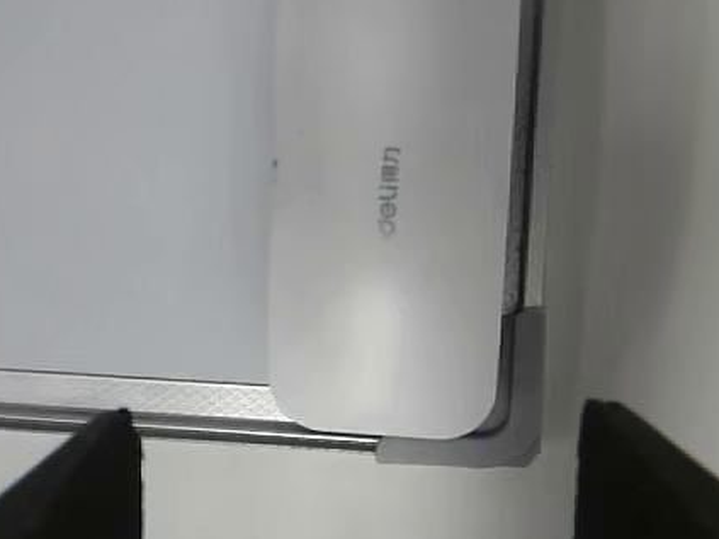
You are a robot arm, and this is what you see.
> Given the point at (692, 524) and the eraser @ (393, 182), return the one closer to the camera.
The point at (692, 524)
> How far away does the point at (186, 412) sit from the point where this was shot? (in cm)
25 centimeters
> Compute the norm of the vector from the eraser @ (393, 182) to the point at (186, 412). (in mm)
96 millimeters
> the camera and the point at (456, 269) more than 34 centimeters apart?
No
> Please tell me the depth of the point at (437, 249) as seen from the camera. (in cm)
22 centimeters
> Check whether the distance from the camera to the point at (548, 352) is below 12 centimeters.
No
